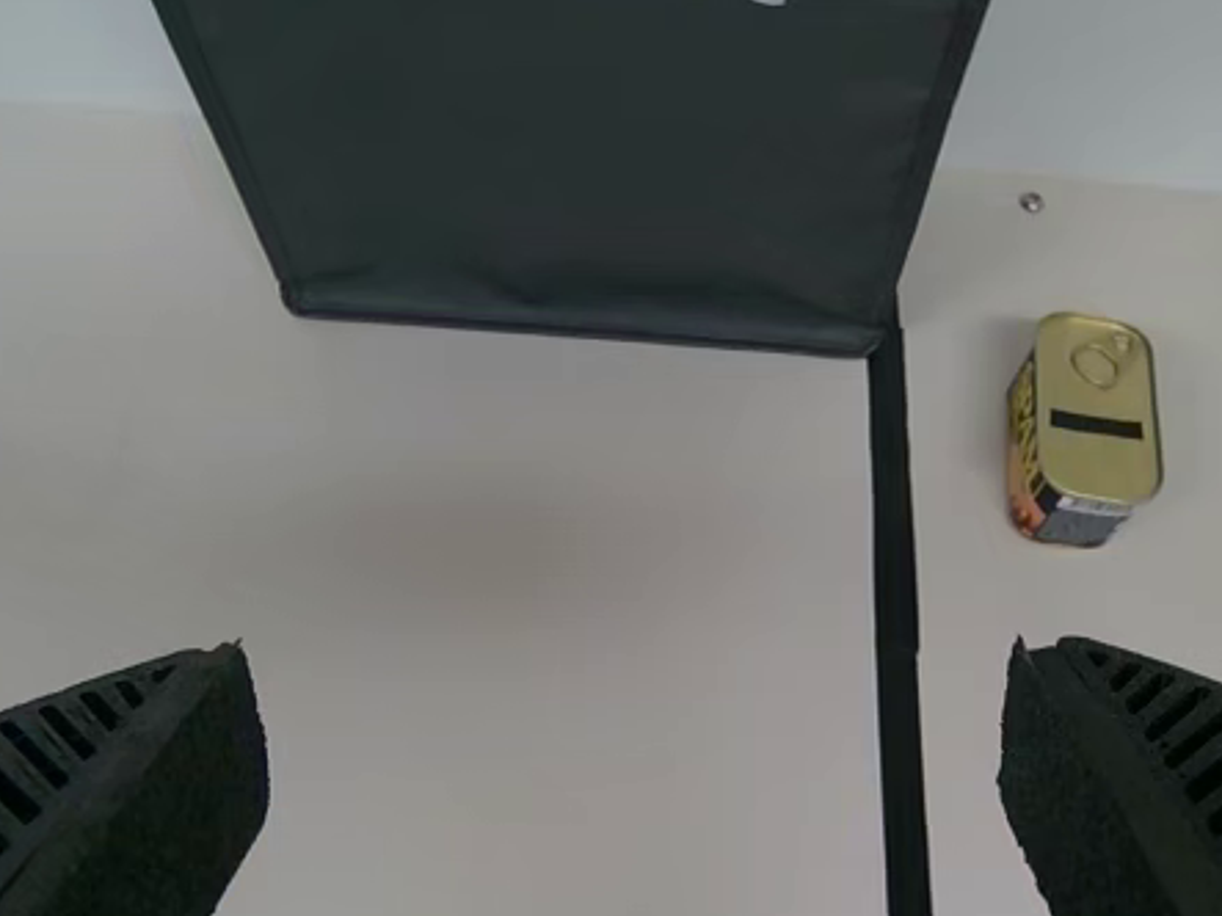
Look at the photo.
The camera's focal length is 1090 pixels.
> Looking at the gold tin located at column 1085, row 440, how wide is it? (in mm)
65 millimetres.
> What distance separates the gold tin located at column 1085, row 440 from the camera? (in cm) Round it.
48 centimetres.
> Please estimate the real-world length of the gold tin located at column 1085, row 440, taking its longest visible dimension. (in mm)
107 millimetres.
